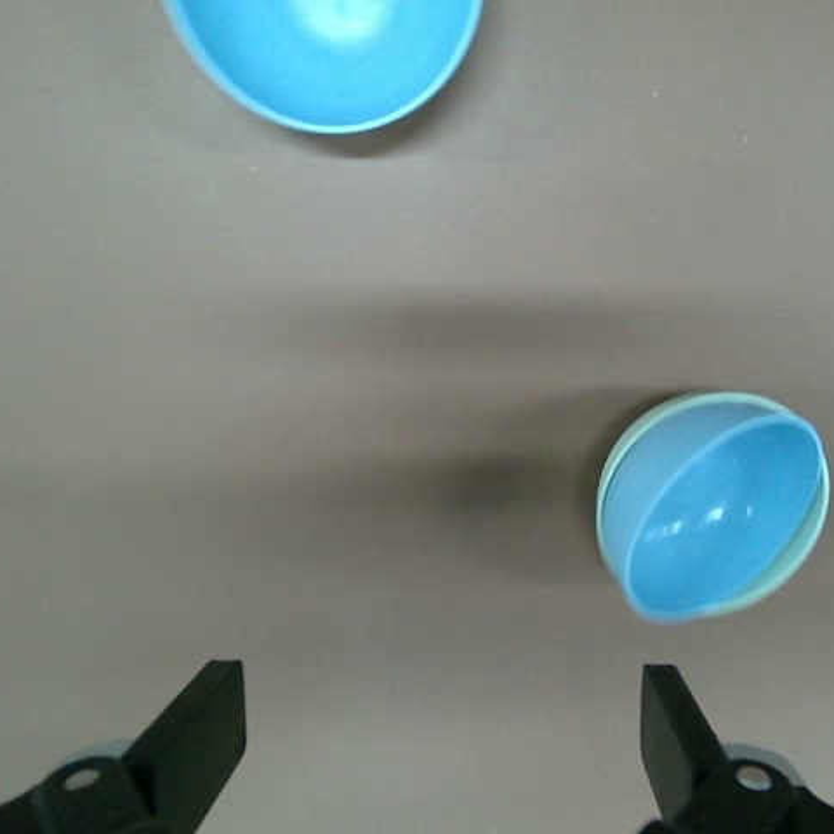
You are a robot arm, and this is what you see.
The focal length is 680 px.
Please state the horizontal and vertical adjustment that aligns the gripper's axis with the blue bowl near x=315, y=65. left: 7.5 centimeters / up: 22.4 centimeters
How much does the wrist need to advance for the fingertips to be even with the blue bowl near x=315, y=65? 18.5 centimeters
